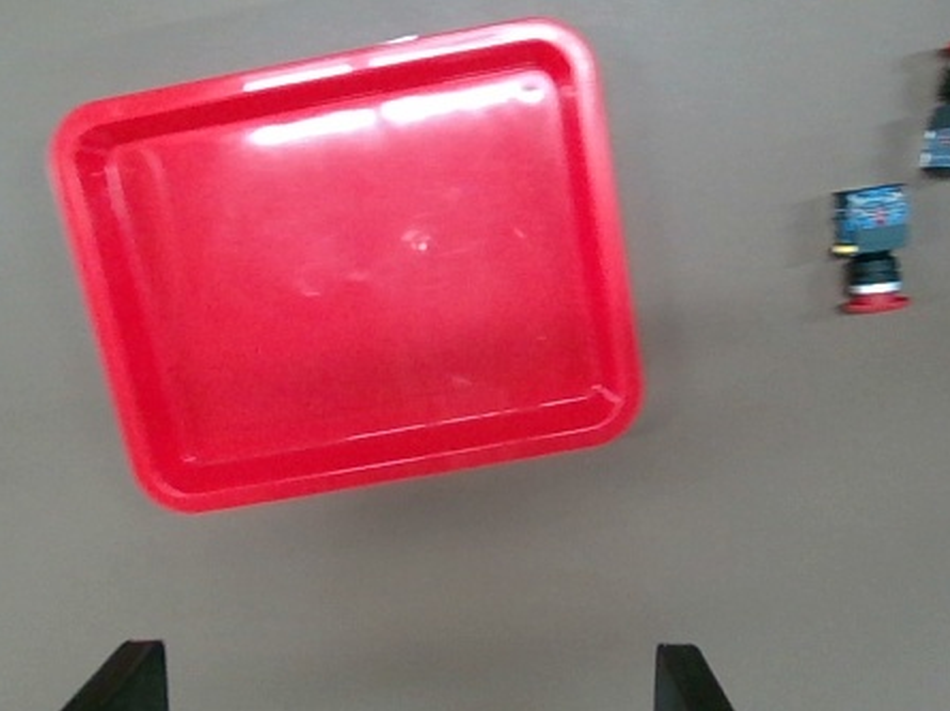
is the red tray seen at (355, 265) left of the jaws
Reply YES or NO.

YES

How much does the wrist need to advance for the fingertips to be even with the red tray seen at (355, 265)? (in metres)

0.380 metres

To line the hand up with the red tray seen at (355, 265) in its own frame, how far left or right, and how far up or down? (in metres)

left by 0.062 metres; up by 0.083 metres

